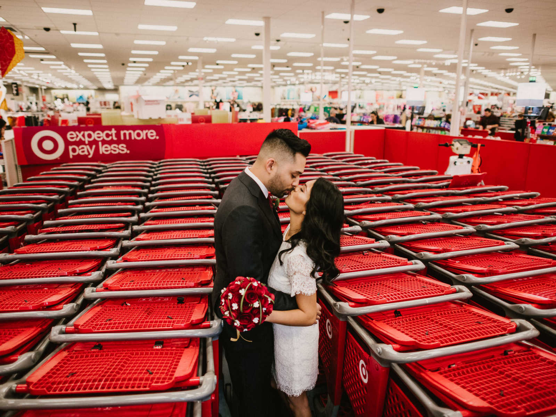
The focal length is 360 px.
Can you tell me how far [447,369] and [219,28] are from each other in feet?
41.8

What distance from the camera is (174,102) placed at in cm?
2289

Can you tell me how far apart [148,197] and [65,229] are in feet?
3.79

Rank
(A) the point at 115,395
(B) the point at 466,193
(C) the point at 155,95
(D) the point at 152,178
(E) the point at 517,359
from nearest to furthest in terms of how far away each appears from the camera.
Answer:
(A) the point at 115,395 → (E) the point at 517,359 → (B) the point at 466,193 → (D) the point at 152,178 → (C) the point at 155,95

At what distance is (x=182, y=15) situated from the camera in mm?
10273

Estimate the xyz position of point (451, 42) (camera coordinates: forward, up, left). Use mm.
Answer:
(14484, 6654, -6933)

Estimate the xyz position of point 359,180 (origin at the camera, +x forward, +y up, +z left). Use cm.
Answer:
(458, 36, -104)

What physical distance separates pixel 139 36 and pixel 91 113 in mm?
5106

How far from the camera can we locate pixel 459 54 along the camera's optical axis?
7172mm

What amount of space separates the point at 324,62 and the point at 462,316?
20.6m

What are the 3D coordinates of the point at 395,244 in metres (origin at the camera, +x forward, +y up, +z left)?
(2.80, -0.28, -0.91)

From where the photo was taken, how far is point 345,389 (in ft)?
6.85

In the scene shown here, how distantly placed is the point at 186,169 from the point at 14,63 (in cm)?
492

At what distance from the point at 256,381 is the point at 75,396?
2.77 ft

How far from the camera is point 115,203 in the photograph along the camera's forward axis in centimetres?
379

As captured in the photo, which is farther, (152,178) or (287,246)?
(152,178)

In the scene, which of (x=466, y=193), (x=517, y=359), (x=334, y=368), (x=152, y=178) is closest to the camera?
(x=517, y=359)

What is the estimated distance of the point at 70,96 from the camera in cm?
4250

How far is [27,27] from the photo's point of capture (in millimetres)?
11656

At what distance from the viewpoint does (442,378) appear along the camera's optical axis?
1.52 meters

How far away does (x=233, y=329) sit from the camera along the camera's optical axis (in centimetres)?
185

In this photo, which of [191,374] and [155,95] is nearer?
[191,374]

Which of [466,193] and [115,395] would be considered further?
[466,193]
